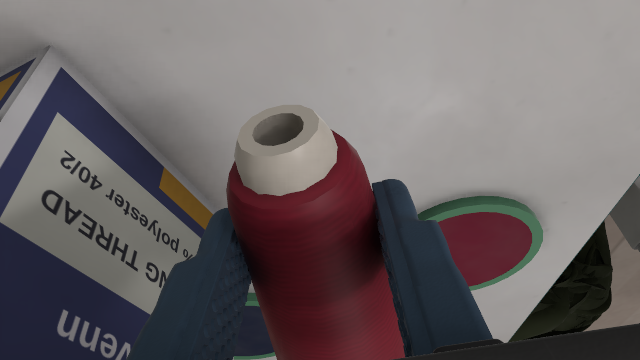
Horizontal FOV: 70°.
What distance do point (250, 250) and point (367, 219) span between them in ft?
0.111

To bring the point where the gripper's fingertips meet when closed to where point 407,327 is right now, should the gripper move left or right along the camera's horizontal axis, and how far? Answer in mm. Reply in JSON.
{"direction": "right", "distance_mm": 19}

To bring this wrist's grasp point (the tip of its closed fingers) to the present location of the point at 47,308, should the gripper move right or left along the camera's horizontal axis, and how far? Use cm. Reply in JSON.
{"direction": "left", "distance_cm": 9.8}

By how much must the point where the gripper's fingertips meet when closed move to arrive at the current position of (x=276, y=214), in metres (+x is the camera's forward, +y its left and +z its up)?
(-0.037, 0.008, 0.005)

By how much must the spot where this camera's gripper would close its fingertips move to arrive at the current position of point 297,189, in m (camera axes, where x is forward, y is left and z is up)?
(-0.037, 0.003, 0.011)

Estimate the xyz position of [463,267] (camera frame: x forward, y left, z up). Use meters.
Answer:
(0.370, -0.116, -0.071)

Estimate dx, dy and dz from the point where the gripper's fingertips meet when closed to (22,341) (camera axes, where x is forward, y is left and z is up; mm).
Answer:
(4, 99, -42)

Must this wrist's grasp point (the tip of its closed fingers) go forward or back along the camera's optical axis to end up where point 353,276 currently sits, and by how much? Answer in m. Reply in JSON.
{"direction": "back", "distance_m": 0.021}

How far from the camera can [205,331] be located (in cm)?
9.9

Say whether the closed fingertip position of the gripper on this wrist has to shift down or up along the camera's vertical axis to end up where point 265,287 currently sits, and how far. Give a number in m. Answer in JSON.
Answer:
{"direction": "down", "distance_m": 0.019}

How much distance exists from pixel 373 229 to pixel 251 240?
35 millimetres

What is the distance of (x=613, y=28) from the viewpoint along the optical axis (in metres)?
0.231

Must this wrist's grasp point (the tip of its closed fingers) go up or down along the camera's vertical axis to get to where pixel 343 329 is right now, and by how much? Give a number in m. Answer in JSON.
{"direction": "down", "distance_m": 0.033}

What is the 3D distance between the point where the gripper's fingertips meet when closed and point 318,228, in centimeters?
3.6

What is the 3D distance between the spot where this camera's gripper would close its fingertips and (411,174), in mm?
161

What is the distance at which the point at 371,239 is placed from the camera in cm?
13.2

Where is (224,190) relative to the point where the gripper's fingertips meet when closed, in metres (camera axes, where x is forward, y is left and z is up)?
(0.146, 0.060, 0.006)

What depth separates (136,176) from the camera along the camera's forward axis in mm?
243

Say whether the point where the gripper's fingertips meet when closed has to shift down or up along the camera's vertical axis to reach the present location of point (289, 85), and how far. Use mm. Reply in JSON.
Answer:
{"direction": "up", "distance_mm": 64}

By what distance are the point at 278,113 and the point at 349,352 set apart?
81 mm
